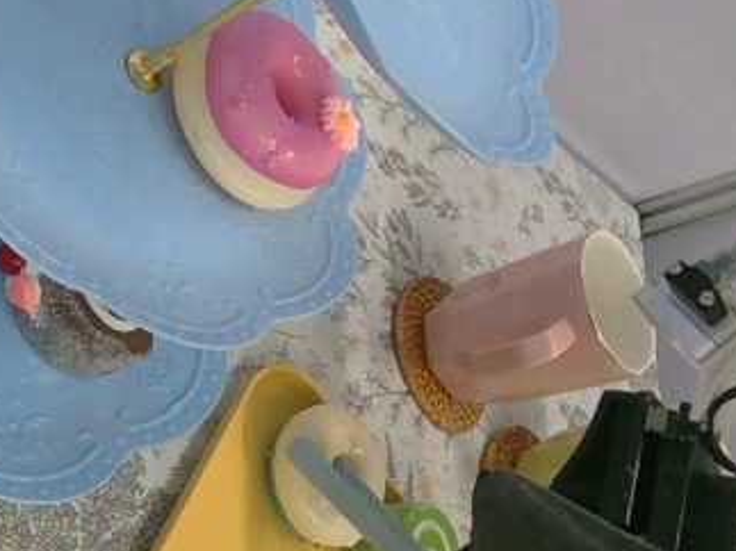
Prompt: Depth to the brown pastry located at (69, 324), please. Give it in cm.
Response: 36.2

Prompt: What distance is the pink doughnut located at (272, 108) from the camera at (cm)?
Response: 32.8

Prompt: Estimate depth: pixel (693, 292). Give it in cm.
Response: 39.2

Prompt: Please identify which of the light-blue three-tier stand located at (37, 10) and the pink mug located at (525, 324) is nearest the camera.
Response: light-blue three-tier stand

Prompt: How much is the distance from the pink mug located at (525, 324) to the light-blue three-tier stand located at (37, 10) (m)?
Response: 0.330

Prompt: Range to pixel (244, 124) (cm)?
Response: 32.2

